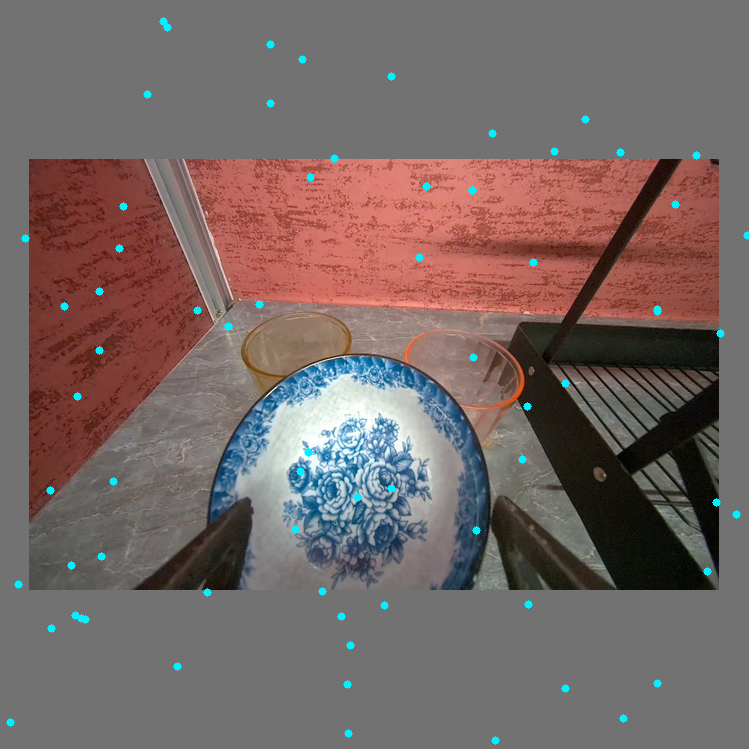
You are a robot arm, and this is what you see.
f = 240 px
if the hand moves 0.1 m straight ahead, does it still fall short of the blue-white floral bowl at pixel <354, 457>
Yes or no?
No.
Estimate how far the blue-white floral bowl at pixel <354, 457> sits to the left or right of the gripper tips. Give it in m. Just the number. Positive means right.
-0.009
